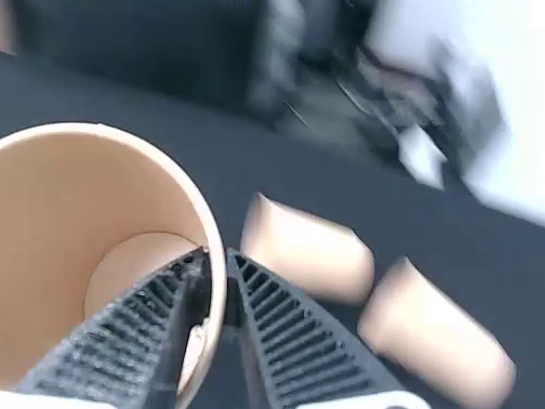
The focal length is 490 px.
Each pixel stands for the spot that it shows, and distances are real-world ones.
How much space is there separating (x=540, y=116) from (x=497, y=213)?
31.12 inches

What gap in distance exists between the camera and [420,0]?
1.458 meters

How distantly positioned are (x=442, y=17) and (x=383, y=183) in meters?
1.084

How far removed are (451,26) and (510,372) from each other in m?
1.196

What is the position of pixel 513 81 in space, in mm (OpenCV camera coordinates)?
(588, -302, 1227)

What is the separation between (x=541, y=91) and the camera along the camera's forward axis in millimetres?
1155

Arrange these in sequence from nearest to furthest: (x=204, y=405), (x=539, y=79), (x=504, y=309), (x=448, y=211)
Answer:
1. (x=204, y=405)
2. (x=504, y=309)
3. (x=448, y=211)
4. (x=539, y=79)

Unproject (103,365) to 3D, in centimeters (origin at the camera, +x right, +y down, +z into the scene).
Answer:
(-3.1, 2.9, 9.0)

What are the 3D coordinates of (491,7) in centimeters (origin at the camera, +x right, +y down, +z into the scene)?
(54.5, -49.3, 123.5)

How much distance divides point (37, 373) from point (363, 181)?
462 mm

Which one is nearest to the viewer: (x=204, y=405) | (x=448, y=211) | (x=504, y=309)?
(x=204, y=405)

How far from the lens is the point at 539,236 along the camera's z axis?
1.687 ft

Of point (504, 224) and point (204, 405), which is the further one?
point (504, 224)

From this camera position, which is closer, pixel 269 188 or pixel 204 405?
pixel 204 405

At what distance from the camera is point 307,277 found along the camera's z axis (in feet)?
1.326

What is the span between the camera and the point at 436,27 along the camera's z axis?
1.446 m

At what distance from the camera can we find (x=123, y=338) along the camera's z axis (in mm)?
97

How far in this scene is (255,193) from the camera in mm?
493

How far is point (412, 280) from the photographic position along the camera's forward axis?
38.2cm

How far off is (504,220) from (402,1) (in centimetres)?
119.6

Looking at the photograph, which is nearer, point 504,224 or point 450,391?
point 450,391

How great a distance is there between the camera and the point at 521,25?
1.159m

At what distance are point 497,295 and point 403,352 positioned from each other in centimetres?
13.2
